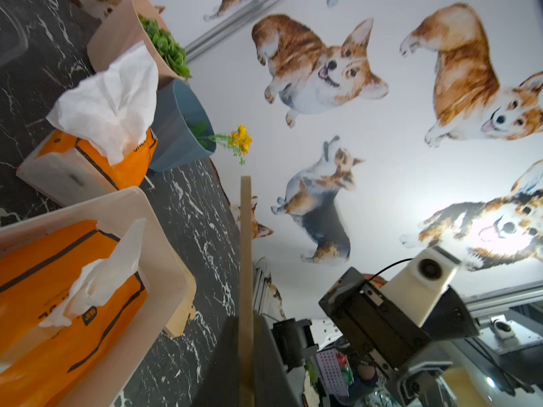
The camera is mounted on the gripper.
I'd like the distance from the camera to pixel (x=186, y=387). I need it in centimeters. around 32.7 centimeters
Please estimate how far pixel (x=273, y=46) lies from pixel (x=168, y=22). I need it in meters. around 0.304 meters
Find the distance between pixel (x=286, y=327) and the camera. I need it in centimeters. around 55.5 centimeters
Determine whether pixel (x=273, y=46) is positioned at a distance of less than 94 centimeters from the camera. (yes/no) yes
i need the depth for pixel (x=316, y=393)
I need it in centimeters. around 97.4 centimeters
